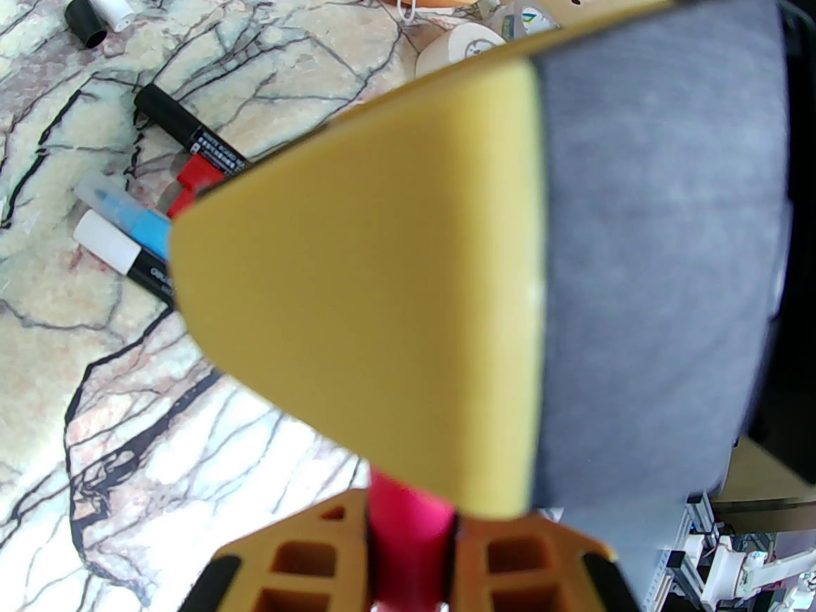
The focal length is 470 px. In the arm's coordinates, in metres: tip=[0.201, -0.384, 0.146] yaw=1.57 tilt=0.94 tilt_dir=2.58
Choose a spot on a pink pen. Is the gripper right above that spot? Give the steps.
Pink pen: at (409, 548)
Going straight down, the gripper lands at: (212, 436)
Gap right in the image: about -0.013 m (measured parallel to the ground, though from here the point appears right of the landing spot)
Gap up in the image: about -0.005 m
Image right, in the arm's axes = (cos(yaw), sin(yaw)) = (cos(1.57), sin(1.57)) = (0.001, 1.000)
Image up, in the arm's axes = (-sin(yaw), cos(yaw)) = (-1.000, 0.001)
Move = gap right * image right + gap up * image up = -0.013 * (0.001, 1.000) + (-0.005) * (-1.000, 0.001) = (0.005, -0.013) m
New position = tip + move = (0.201, -0.384) + (0.005, -0.013) = (0.206, -0.397) m
Distance to move = sqrt(0.005^2 + (-0.013)^2) = 0.014 m
Lined up (within 0.02 m)? 0.014 < 0.02, so yes
